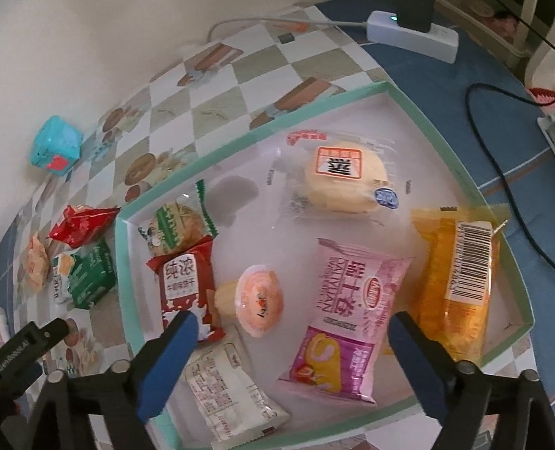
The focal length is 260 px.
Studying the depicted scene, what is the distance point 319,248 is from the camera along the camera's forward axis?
17.7 centimetres

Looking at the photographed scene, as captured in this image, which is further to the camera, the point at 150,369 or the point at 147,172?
the point at 147,172

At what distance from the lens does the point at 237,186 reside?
23.0 cm

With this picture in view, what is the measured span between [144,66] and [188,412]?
1.604ft

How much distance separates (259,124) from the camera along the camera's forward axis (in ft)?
0.82

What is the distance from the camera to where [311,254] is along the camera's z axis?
192 millimetres

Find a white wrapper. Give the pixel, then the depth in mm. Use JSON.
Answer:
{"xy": [231, 399], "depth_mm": 152}

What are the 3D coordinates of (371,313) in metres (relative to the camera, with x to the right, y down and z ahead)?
(0.053, 0.049, 0.133)

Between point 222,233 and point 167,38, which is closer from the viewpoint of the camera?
point 222,233

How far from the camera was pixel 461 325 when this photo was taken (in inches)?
4.18

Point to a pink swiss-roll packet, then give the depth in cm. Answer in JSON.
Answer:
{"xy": [341, 323], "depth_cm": 13.5}

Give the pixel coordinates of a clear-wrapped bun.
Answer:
(341,183)

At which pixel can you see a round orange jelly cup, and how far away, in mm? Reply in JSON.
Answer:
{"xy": [260, 299], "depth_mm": 164}

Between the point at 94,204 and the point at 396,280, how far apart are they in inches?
14.53

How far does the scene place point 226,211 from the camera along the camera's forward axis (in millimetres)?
224

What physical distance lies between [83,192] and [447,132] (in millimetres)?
478

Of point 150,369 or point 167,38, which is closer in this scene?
point 150,369

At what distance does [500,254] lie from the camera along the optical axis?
0.13 meters

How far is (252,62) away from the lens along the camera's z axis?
294 mm

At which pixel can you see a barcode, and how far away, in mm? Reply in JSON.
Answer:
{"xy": [456, 280], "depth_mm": 114}

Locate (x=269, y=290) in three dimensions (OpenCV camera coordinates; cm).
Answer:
(-0.6, 4.5, 17.4)

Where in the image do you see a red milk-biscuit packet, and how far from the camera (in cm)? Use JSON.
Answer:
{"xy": [185, 285], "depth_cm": 18.4}

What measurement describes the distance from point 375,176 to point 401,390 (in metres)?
0.15
